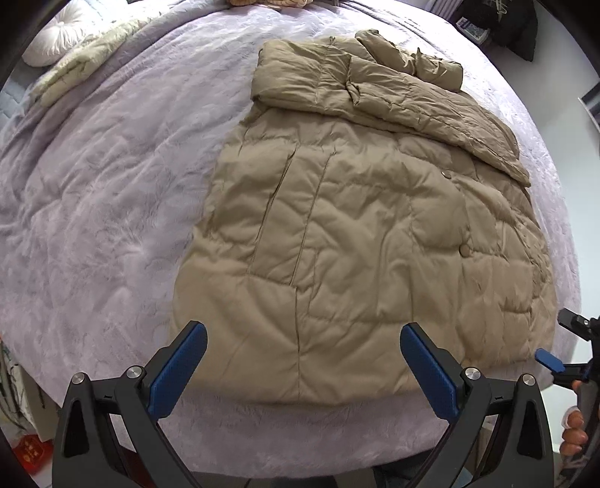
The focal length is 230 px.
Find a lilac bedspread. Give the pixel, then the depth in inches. (105, 195), 8.9 inches
